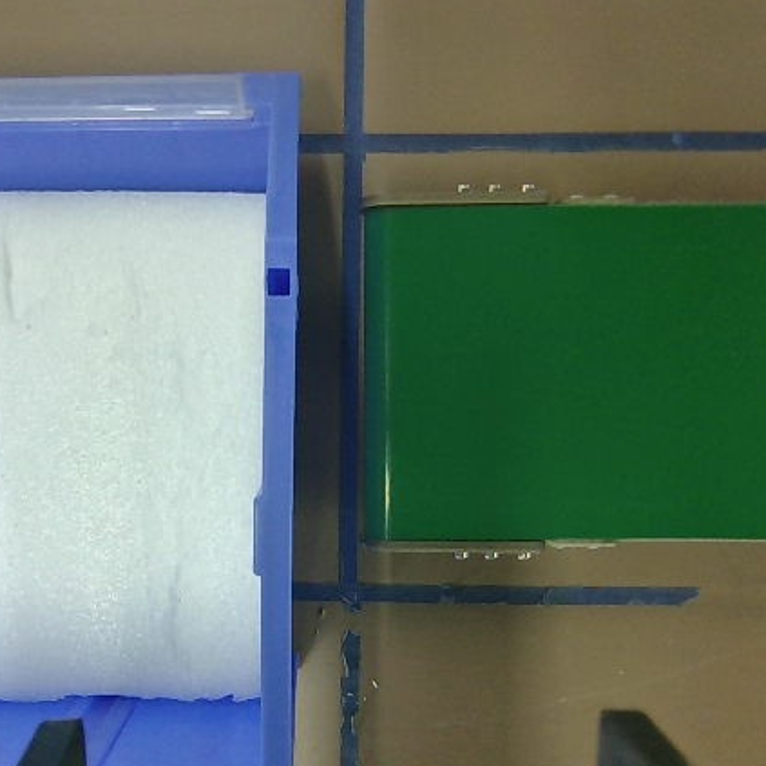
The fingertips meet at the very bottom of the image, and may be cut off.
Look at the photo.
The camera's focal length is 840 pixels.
the foam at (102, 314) lateral offset from jaws (centimetres): 9.8 to the left
forward TCP travel left to the foam (centimetres): 27.2
